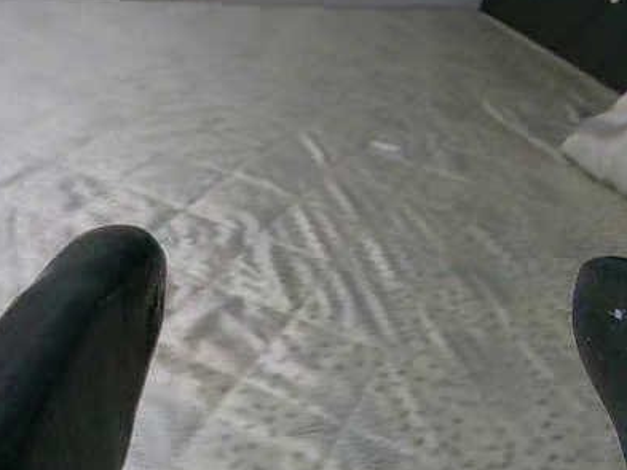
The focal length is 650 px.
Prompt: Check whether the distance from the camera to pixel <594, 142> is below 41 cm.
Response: nope

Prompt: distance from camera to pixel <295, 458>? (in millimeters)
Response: 493

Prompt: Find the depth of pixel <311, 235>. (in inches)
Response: 28.9

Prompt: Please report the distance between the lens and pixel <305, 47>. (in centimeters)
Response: 123.9

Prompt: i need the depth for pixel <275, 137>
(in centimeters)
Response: 91.8

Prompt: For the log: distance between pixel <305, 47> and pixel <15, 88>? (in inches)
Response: 20.9

